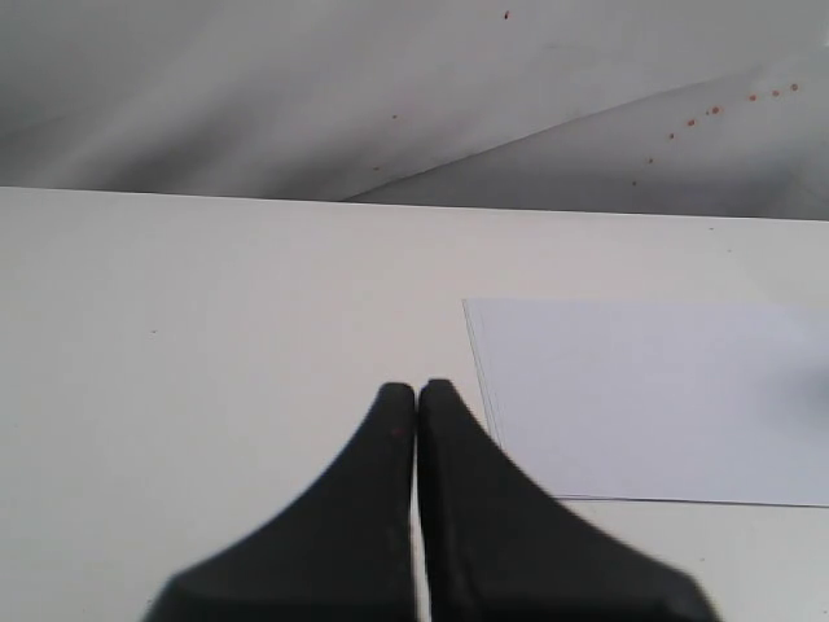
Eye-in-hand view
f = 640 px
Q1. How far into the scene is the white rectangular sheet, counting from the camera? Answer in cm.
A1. 43.9 cm

